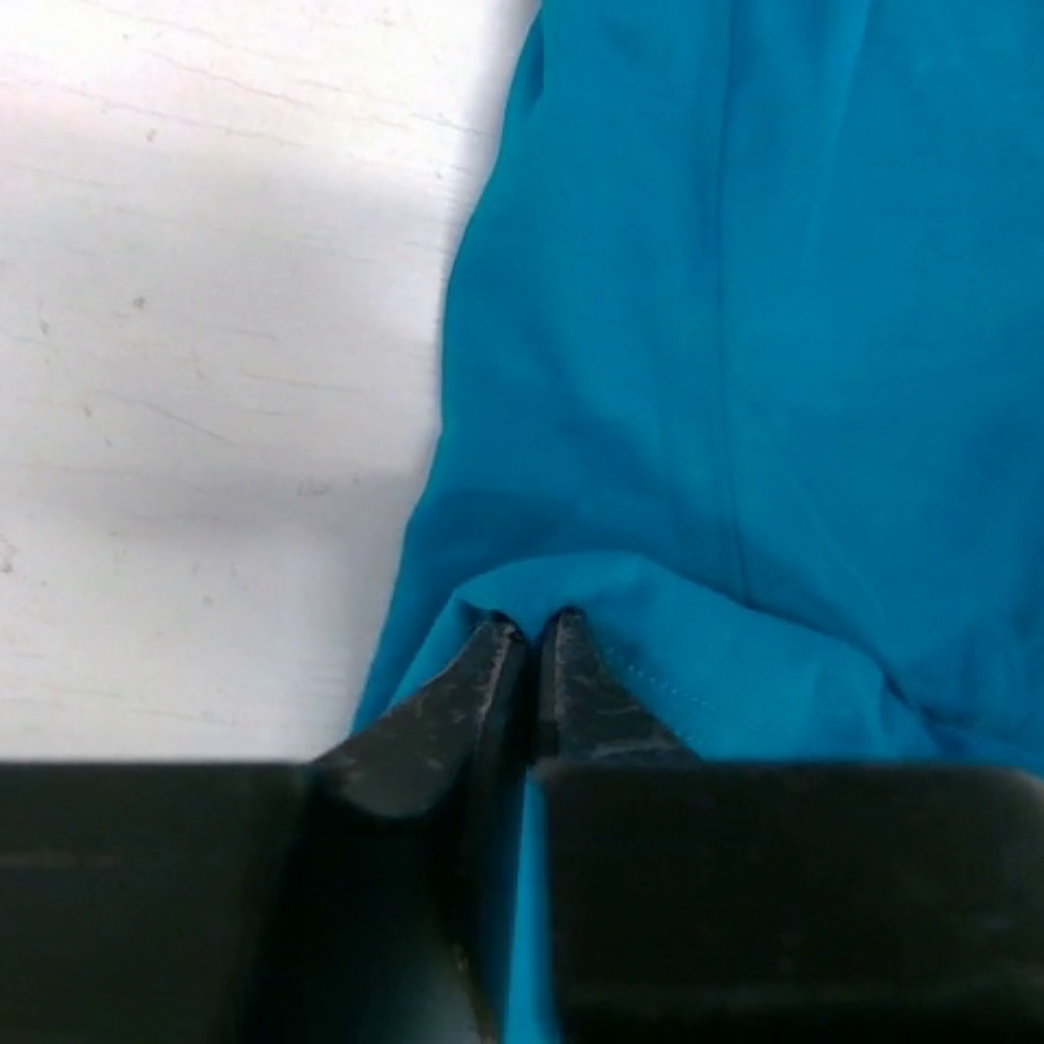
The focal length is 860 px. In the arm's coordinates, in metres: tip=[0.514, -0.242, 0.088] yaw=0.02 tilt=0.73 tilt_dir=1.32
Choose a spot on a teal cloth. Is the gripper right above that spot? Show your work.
Teal cloth: pixel (864, 314)
Where the gripper would land: (495, 554)
Gap right in the image: about 0.092 m
Gap up in the image: about 0.056 m
Image right, in the arm's axes = (cos(yaw), sin(yaw)) = (cos(0.02), sin(0.02)) = (1.000, 0.020)
Image up, in the arm's axes = (-sin(yaw), cos(yaw)) = (-0.020, 1.000)
Move = gap right * image right + gap up * image up = 0.092 * (1.000, 0.020) + 0.056 * (-0.020, 1.000) = (0.091, 0.058) m
Target = tip + move = (0.514, -0.242) + (0.091, 0.058) = (0.605, -0.184) m
Distance to move = sqrt(0.091^2 + 0.058^2) = 0.108 m
Lined up (within 0.02 m)? 0.108 >= 0.02, so no
